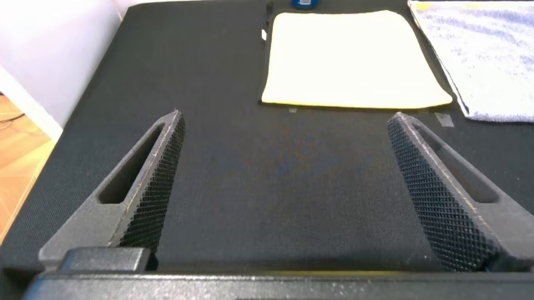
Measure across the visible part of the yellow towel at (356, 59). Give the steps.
Physical size: about 29.6 cm
Edge pixels: (269, 59), (425, 59)
Apparent size = 425 - 269 = 156 px
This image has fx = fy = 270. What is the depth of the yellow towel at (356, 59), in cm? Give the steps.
Depth = focal length * physical size / apparent size = 270 * 29.6 / 156 = 51.2 cm
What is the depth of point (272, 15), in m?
0.63
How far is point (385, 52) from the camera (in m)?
0.53
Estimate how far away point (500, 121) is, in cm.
41.7
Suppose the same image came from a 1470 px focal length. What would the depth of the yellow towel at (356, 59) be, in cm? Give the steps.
Depth = focal length * physical size / apparent size = 1470 * 29.6 / 156 = 278.9 cm
